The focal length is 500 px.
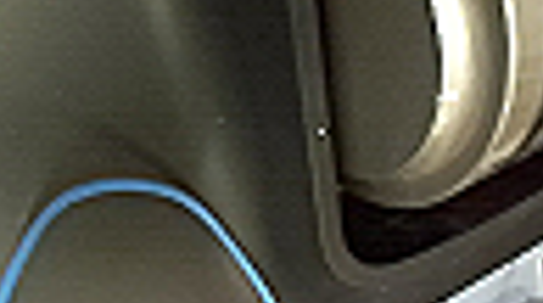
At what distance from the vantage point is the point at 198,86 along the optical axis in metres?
0.19

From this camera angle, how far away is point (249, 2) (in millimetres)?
173

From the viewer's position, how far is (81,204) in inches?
6.68

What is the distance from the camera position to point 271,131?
0.19 m

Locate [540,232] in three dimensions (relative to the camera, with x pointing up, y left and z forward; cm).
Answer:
(-4.7, -15.4, 31.3)

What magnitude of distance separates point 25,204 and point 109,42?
6.4 cm

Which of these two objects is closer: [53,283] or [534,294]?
[53,283]

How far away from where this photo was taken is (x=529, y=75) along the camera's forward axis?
0.14m

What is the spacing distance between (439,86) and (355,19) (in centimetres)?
3.5

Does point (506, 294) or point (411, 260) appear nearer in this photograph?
point (411, 260)

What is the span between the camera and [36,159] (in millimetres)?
163

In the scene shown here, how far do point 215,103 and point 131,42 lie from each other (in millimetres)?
38

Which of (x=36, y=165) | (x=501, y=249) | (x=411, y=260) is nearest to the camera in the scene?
(x=36, y=165)

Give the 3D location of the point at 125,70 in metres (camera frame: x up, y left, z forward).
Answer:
(0.029, 0.052, 0.177)

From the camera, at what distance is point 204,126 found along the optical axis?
0.19 metres

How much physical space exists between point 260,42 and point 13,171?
0.10 meters

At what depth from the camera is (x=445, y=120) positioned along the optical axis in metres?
0.15

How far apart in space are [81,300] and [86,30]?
0.10 m

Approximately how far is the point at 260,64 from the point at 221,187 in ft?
0.17

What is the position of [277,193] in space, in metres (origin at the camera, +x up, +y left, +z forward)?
(-0.016, -0.002, 0.198)

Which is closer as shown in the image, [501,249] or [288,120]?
[288,120]

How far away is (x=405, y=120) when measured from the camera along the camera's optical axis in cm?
16.0

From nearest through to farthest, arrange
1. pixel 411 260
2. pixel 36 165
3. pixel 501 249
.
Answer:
pixel 36 165, pixel 411 260, pixel 501 249
